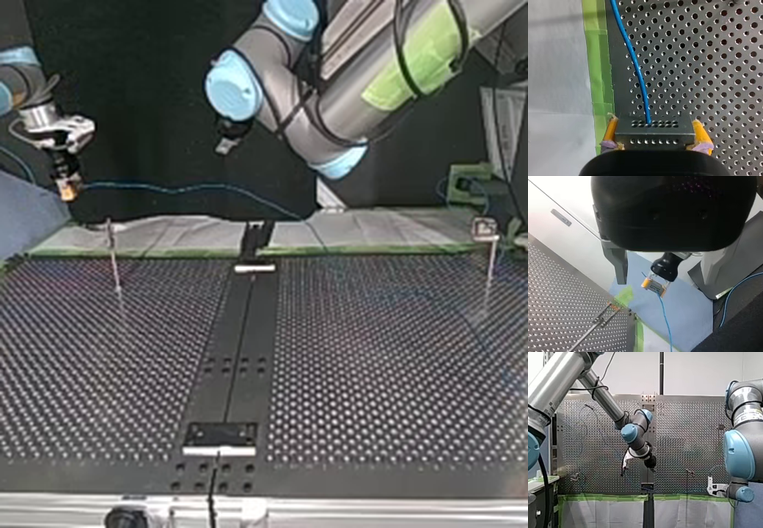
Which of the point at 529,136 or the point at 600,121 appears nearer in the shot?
the point at 600,121

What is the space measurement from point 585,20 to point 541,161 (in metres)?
0.328

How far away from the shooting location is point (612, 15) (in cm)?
35.5

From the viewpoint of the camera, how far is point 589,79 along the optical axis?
39.9 centimetres

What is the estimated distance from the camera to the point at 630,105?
0.390 metres

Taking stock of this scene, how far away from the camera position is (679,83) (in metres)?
0.356

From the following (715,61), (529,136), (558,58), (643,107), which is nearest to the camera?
(715,61)

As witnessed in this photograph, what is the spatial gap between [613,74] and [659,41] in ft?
0.323

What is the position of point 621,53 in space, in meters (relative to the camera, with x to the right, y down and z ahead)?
(-0.041, -0.058, 0.369)

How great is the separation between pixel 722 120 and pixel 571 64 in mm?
279

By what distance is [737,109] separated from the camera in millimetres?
343

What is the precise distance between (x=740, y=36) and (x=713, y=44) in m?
0.038

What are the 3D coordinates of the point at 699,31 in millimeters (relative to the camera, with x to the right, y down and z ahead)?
(80, -83, 327)

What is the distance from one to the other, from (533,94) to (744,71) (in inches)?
15.85

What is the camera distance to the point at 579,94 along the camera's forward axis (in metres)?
0.416

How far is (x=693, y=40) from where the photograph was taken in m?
0.332

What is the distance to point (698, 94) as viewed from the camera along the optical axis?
356mm

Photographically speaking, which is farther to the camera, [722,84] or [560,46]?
[560,46]

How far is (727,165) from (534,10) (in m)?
0.430

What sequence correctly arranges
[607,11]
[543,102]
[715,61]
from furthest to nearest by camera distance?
1. [543,102]
2. [607,11]
3. [715,61]

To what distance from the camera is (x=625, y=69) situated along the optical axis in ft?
1.228

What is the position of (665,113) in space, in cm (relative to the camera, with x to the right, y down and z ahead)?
(3.3, 4.3, 37.7)
